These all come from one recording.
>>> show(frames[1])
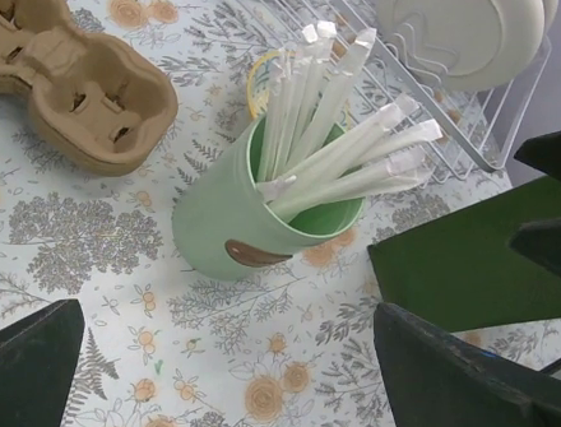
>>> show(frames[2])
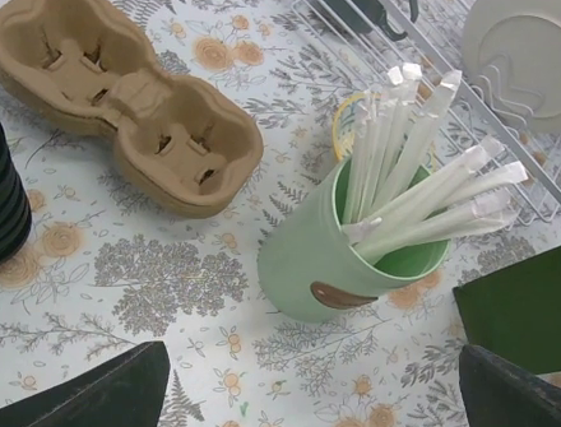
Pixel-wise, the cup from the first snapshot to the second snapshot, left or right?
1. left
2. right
2
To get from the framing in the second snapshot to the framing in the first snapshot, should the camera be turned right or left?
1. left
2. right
2
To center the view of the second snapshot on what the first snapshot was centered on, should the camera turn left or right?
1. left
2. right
2
